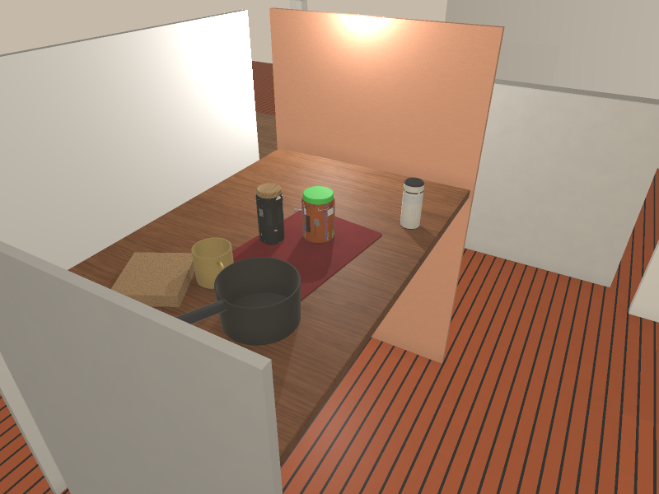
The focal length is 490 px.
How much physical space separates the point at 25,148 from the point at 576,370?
1.98 metres

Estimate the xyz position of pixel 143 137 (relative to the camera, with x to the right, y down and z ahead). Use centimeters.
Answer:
(-53.2, -31.5, 140.1)

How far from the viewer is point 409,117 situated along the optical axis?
1517 mm

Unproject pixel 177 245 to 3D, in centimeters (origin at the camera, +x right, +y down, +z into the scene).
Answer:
(-39.0, -0.3, 125.6)

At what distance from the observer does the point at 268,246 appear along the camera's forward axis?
1.25 metres

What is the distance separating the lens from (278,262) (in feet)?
3.39

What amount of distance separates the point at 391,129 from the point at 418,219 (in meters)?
0.40

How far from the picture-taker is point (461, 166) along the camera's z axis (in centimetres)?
151.1

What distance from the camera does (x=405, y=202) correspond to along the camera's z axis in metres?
1.29

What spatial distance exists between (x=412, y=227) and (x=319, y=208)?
11.00 inches

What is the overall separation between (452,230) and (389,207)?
312 millimetres

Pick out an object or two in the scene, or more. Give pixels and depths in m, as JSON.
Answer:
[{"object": "can", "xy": [412, 203], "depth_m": 1.281}, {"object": "jar", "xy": [270, 213], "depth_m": 1.200}, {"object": "mug", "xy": [211, 265], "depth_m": 1.067}]

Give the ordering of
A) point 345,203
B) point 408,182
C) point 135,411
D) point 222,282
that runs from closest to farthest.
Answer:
point 135,411, point 222,282, point 408,182, point 345,203

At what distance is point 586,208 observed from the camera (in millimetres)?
2238

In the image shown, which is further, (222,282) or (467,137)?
(467,137)

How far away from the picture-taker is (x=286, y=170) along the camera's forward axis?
165.7cm

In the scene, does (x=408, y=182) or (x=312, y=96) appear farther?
(x=312, y=96)

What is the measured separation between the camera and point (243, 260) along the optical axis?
102.9 centimetres
